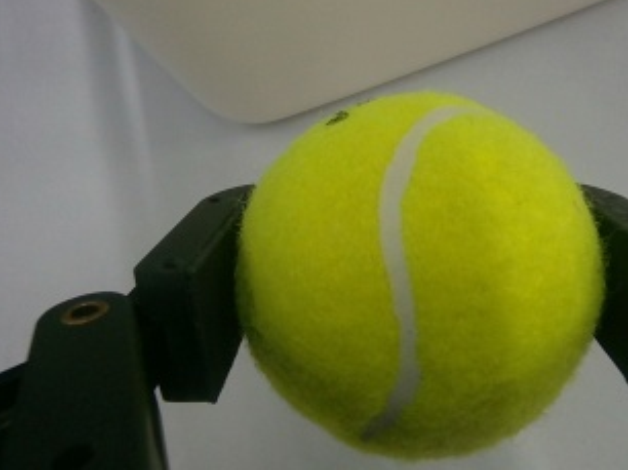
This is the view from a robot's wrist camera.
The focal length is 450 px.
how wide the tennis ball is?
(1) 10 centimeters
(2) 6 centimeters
(2)
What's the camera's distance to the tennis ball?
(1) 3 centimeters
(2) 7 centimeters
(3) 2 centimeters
(2)
